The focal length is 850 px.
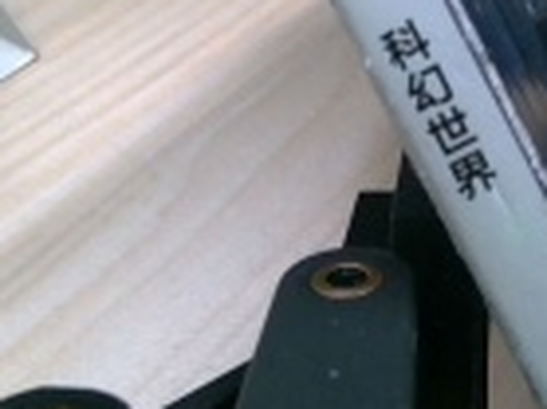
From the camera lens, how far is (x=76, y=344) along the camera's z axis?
0.20 metres

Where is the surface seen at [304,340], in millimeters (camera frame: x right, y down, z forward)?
(3, 10, 68)

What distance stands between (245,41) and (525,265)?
0.700 ft

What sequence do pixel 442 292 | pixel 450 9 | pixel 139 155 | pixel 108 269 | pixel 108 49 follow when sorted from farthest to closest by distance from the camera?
1. pixel 108 49
2. pixel 139 155
3. pixel 108 269
4. pixel 442 292
5. pixel 450 9

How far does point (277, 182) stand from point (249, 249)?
2.2cm

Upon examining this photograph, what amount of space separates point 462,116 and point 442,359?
30 millimetres

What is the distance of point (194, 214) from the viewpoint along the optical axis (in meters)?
0.22

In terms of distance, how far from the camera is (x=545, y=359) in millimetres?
63

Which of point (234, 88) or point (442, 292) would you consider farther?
point (234, 88)

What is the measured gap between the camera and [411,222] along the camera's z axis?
0.265 feet

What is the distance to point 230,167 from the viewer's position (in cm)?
23.2

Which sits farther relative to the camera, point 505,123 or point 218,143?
point 218,143

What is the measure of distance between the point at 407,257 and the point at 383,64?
0.083 ft

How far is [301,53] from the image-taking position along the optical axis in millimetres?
264

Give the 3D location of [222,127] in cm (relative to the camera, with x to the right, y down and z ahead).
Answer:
(-1.3, -2.1, 24.2)

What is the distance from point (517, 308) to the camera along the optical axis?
63 mm

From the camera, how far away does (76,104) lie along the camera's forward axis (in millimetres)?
248

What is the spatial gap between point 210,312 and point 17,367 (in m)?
0.04

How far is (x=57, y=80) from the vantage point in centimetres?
25.4

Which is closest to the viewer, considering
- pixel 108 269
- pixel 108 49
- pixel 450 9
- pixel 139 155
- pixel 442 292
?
pixel 450 9

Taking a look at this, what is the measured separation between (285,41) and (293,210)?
0.227 feet

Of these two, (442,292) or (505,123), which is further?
(442,292)

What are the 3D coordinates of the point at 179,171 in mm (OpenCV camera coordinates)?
(-23, -9, 231)
